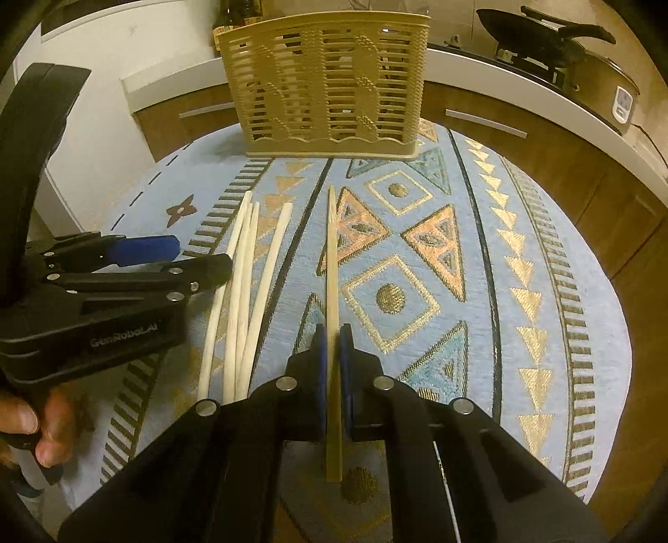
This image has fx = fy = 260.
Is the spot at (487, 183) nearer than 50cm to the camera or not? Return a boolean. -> true
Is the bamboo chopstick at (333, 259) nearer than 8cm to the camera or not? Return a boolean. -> false
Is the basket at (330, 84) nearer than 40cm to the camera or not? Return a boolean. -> true
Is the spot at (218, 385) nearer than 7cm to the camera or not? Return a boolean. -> false
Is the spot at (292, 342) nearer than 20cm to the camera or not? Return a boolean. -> true
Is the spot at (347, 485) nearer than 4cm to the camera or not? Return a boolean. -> false
